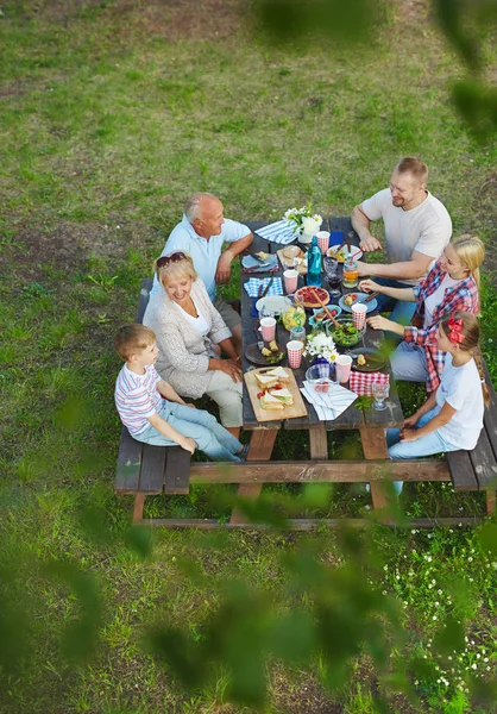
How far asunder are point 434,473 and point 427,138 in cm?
530

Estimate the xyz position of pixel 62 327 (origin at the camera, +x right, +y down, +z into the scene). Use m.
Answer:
(-1.56, -0.24, 5.81)

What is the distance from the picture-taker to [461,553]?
4008mm

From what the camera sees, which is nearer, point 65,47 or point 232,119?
point 232,119

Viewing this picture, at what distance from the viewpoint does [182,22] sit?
11070mm

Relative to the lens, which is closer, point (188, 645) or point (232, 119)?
point (188, 645)

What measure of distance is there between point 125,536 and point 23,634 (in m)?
0.59

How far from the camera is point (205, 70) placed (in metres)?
9.65

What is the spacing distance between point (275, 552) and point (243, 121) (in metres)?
6.01

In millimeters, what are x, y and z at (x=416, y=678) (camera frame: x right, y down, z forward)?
(866, 1655, 3568)

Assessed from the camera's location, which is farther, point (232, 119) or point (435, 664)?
point (232, 119)

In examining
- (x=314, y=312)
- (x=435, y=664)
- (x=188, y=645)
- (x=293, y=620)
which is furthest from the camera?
(x=314, y=312)

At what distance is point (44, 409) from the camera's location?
512 centimetres

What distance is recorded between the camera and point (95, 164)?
7934 mm

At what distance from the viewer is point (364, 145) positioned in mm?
7961

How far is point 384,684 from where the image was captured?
3535 mm

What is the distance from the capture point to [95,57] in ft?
33.1

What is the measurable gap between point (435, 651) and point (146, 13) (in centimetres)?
1029

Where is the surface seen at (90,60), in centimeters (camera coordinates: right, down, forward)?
(-228, -429, 1002)

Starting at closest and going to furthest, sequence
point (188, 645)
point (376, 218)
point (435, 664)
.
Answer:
point (188, 645) → point (435, 664) → point (376, 218)

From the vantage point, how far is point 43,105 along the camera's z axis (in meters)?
9.00

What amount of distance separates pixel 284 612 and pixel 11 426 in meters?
2.44

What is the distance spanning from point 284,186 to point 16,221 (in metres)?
2.84
